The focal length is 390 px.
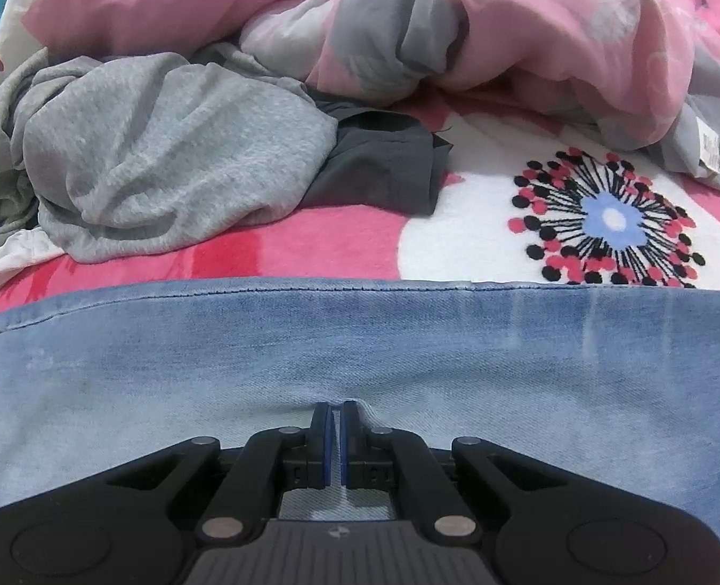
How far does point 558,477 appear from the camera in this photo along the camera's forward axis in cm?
7.1

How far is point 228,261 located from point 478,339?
14.2 cm

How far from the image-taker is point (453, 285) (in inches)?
6.92

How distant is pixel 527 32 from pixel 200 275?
0.217 metres

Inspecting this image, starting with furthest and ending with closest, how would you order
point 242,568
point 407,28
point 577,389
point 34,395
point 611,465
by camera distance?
point 407,28 > point 34,395 > point 577,389 > point 611,465 > point 242,568

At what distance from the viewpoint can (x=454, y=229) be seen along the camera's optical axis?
20.7cm

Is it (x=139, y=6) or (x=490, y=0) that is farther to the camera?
(x=139, y=6)

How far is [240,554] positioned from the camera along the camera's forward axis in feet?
0.161

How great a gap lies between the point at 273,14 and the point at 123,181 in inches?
6.99

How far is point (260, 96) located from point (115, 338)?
180 mm

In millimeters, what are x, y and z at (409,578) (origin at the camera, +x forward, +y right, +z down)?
(46, 8, 40)

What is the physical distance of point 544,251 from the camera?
0.631 ft

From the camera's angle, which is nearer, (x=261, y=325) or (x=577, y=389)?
(x=577, y=389)

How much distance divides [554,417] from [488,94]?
0.782ft

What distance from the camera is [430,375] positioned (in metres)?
0.150

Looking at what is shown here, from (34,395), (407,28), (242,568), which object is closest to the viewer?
(242,568)

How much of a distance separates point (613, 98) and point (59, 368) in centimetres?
35.1

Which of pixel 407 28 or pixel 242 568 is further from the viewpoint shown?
pixel 407 28

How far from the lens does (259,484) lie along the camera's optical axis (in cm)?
6.8

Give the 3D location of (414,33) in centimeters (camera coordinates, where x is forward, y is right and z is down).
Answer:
(19.1, 3.3, -14.7)

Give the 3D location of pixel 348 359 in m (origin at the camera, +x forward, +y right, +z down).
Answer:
(0.158, -0.005, 0.027)

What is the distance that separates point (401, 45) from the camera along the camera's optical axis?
0.210 m

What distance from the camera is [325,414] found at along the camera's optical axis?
12.0 cm
